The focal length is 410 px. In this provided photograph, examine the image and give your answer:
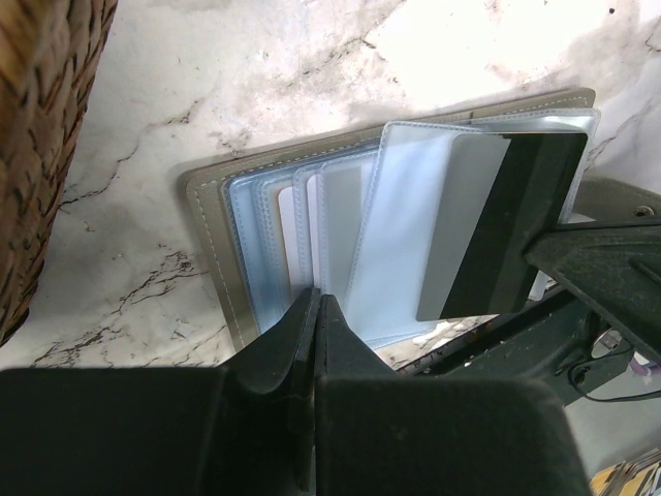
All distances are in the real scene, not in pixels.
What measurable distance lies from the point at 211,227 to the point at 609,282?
0.500ft

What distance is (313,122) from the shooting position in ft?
0.426

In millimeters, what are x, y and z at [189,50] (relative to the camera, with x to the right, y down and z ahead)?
(-38, -54, 107)

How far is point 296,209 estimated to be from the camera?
13.2cm

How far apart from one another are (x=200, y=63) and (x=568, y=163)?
13.2 cm

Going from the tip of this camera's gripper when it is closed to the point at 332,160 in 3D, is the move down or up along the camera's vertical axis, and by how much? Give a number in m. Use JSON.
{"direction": "up", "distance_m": 0.048}

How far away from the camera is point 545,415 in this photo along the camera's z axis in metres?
0.031

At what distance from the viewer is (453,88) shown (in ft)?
0.469

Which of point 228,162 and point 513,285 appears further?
point 513,285

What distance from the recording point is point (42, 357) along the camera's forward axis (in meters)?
0.135

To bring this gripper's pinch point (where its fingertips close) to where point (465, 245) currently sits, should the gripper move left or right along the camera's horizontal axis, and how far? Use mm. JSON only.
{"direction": "right", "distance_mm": 60}

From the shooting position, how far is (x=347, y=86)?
12.8cm

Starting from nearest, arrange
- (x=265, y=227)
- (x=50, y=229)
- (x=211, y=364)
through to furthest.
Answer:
(x=50, y=229)
(x=265, y=227)
(x=211, y=364)

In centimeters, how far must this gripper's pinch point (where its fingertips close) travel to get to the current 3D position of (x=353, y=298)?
1.8

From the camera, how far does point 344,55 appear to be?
0.403 feet

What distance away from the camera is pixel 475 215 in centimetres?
15.6

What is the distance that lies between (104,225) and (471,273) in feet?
0.456

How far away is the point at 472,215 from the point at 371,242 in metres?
0.041

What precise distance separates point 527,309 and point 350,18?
207mm

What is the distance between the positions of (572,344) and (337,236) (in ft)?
0.745

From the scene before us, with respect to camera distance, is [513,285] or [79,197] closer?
[79,197]

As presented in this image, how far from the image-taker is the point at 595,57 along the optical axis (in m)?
0.160

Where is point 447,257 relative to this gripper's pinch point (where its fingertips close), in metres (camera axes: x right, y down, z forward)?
(0.053, -0.017, 0.016)

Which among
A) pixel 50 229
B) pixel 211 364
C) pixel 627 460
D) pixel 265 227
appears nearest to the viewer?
pixel 50 229

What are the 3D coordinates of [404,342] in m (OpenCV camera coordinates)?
(0.036, 0.046, 0.207)

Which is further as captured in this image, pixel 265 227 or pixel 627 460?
pixel 627 460

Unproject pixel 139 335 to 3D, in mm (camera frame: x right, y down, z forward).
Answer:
(-70, 30, 145)
